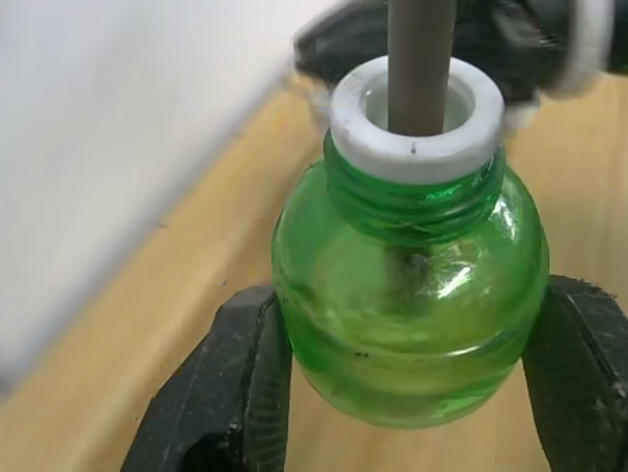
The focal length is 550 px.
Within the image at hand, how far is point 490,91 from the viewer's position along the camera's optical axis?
69 millimetres

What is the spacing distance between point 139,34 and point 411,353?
0.24 m

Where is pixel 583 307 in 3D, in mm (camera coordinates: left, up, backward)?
(-38, -10, -75)

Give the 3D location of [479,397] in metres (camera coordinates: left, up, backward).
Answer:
(-0.026, -0.025, -0.084)

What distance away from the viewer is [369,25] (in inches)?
8.12

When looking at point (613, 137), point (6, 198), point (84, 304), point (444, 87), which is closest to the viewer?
point (444, 87)

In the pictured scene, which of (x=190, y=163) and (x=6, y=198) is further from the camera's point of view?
(x=190, y=163)

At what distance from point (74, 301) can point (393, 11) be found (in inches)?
10.36

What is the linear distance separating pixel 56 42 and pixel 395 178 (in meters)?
0.21

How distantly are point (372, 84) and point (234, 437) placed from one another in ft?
0.15

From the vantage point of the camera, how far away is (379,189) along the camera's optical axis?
0.07 metres

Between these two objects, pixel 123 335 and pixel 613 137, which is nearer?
pixel 123 335

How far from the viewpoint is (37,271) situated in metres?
0.26

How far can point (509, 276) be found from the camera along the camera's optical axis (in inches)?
3.02

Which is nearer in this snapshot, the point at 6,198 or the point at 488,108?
the point at 488,108

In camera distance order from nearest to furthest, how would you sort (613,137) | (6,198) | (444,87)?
(444,87) < (6,198) < (613,137)

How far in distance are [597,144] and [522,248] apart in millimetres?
346

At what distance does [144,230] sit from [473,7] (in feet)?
0.69

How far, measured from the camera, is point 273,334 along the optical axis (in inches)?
3.39

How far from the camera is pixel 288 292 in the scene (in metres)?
0.09

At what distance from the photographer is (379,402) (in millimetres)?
85

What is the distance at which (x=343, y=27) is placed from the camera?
0.21 metres

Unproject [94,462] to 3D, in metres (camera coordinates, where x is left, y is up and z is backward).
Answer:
(0.087, -0.090, -0.223)
